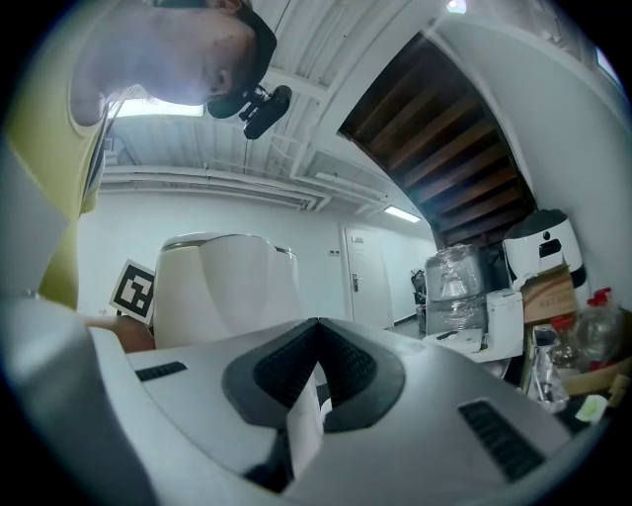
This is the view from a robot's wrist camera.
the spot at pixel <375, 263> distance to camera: 2.99 metres
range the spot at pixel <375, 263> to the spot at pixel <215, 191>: 3.14 metres
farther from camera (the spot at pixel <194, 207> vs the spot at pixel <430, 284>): The spot at pixel <194, 207>
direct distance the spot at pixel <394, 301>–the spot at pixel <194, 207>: 4.10 metres
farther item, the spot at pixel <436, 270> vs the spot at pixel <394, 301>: The spot at pixel <394, 301>
